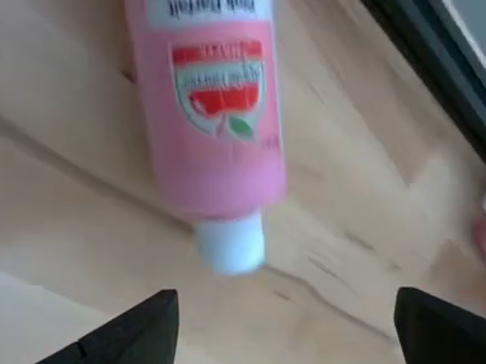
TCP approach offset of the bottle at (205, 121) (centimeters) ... 3.8
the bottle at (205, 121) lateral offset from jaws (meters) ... left 0.024
